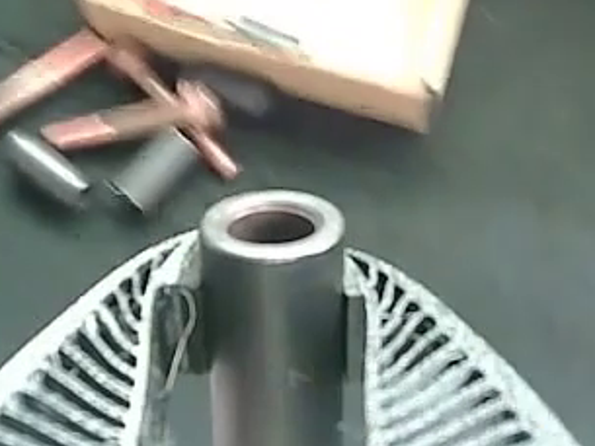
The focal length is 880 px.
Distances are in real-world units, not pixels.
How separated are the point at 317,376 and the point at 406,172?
261 mm

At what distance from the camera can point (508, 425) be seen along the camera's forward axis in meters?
0.096

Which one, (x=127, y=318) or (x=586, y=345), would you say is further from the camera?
(x=586, y=345)

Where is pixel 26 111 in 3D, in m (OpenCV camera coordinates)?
(-0.121, -0.050, 0.392)

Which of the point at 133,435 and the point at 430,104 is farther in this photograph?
the point at 430,104

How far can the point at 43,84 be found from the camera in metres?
0.387

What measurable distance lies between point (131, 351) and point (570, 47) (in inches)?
13.27

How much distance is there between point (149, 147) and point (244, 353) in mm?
266

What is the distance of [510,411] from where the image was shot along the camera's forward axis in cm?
9.7

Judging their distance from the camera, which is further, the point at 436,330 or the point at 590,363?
the point at 590,363

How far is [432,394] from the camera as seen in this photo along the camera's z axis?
101mm

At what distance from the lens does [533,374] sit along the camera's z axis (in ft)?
1.141

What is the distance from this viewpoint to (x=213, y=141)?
383 mm

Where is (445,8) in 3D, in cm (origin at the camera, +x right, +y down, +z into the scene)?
(6.3, -9.0, 36.8)

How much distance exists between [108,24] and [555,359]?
0.231 m

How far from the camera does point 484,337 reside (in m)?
0.353

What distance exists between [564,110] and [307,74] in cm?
11.4

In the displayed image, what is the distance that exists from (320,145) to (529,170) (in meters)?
0.089

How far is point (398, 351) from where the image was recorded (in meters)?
0.110

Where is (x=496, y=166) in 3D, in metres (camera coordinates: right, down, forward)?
(0.085, -0.024, 0.378)

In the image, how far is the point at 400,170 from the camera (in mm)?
380
